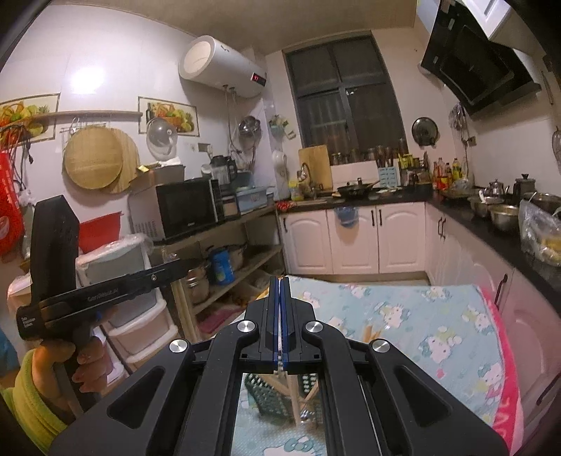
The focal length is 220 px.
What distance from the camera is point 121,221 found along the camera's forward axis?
3.260 feet

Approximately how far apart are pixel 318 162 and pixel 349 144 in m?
0.406

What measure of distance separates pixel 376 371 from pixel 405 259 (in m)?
1.808

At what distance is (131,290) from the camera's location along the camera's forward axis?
12.7cm

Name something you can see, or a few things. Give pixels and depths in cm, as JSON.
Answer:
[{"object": "dark perforated utensil basket", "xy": [270, 396], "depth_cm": 26.4}, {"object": "microwave", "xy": [186, 207], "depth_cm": 103.6}]

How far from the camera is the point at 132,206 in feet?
3.260

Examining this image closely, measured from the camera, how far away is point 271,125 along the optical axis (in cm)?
206.5

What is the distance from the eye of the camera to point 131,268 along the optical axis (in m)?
0.764

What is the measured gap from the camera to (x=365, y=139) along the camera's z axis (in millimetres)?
2002

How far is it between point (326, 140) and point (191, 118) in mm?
1454

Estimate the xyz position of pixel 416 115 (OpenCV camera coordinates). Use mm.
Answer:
(1383, -1146, 1597)

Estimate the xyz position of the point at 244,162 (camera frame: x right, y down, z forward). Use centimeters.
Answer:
(-34.0, -68.1, 208.1)

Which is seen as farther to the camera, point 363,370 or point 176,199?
point 176,199

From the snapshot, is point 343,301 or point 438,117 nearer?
point 343,301

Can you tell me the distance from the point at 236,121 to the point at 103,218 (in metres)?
1.691

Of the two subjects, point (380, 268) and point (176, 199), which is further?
point (380, 268)

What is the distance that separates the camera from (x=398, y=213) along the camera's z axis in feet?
4.837

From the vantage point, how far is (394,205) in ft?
4.848
